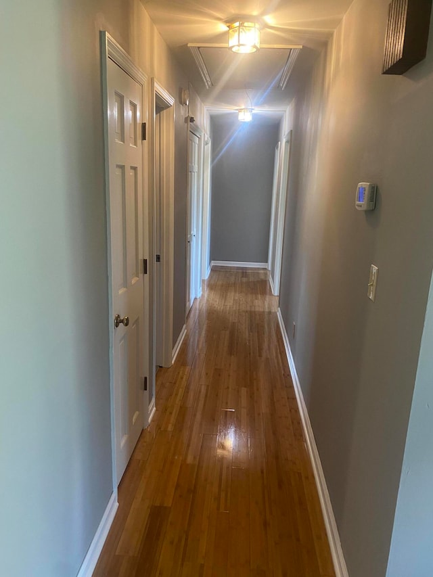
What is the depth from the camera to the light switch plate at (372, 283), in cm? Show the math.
Opposite edges: (374, 265), (370, 300)
Actual size parallel to the image plane ≈ 12.3 cm
Size in the image = sqrt((374 - 370)^2 + (300 - 265)^2) = 35 px
Focal length ≈ 400 px
Distance = focal length * actual size / size in the image = 400 * 12.3 / 35 = 140.6 cm
